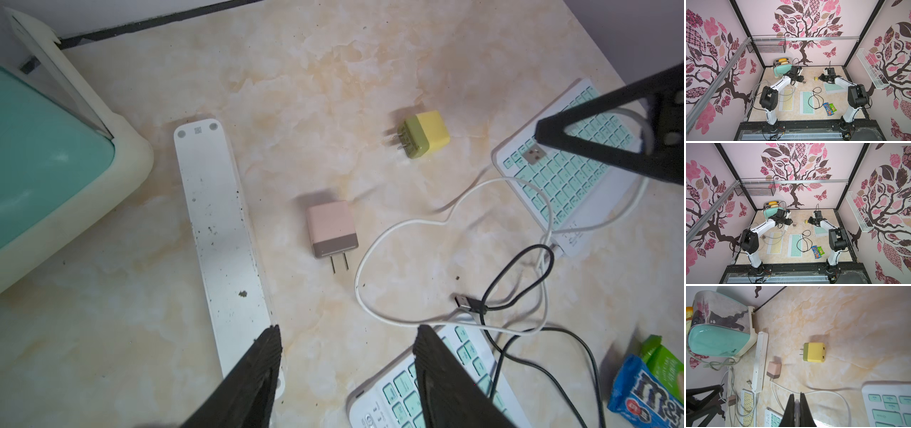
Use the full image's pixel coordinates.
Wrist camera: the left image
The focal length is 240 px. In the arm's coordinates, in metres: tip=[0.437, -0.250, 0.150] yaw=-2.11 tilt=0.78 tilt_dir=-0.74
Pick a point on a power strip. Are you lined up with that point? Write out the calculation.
Power strip: pixel (221, 222)
Spot straight below the gripper: (316, 307)
Error right in the picture ≈ -0.083 m
Error up in the picture ≈ 0.065 m
Picture right, in the arm's axes = (cos(yaw), sin(yaw)) = (cos(-2.11), sin(-2.11)) = (-0.513, -0.858)
Picture up, in the arm's axes = (-sin(yaw), cos(yaw)) = (0.858, -0.513)
Move = error right × picture right + error up × picture up = -0.083 × (-0.513, -0.858) + 0.065 × (0.858, -0.513) = (0.098, 0.038) m
Target = tip + move = (0.437, -0.250) + (0.098, 0.038) = (0.535, -0.212) m
Distance to move = √(0.098² + 0.038²) = 0.105 m
Lined up (within 0.02 m)? 0.105 ≥ 0.02, so no
